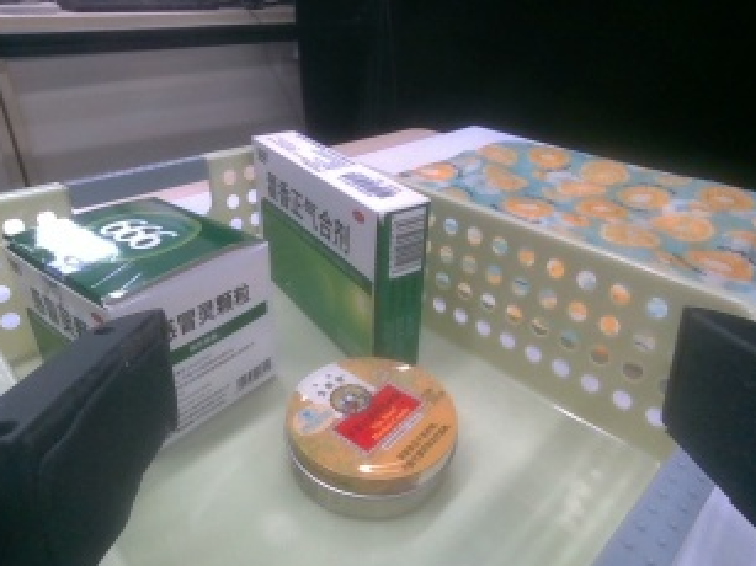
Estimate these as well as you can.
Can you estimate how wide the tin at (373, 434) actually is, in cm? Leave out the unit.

6.7

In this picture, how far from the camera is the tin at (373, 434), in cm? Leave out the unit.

21.0

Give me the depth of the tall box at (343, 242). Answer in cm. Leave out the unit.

25.7

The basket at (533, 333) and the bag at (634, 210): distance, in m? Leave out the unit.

0.284

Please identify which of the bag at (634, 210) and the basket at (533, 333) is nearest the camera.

basket

